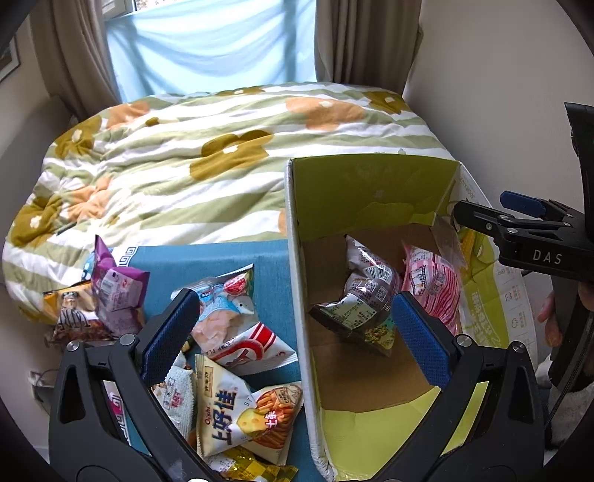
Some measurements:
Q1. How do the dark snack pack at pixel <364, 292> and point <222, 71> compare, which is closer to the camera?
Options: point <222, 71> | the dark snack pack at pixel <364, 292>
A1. the dark snack pack at pixel <364, 292>

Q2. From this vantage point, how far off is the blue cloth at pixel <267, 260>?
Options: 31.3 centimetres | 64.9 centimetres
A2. 31.3 centimetres

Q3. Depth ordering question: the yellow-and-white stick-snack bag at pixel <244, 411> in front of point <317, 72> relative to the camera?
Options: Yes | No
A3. Yes

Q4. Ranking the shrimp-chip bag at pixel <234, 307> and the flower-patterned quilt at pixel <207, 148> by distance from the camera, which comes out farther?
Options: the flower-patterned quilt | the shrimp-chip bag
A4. the flower-patterned quilt

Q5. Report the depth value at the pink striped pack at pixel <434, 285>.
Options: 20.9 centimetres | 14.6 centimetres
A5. 20.9 centimetres

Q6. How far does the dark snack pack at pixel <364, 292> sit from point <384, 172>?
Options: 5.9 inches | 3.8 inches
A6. 5.9 inches

